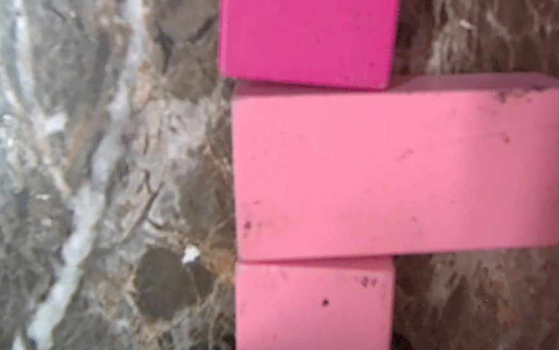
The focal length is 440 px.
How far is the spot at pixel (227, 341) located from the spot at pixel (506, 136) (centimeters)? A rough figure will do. 7
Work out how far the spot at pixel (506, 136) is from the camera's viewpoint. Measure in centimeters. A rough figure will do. 7
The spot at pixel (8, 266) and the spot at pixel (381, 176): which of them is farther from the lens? spot at pixel (8, 266)
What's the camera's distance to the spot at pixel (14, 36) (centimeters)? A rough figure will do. 8
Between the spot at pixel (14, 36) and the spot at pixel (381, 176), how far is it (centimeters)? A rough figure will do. 7
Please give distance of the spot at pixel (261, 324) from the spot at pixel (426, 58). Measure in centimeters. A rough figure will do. 6
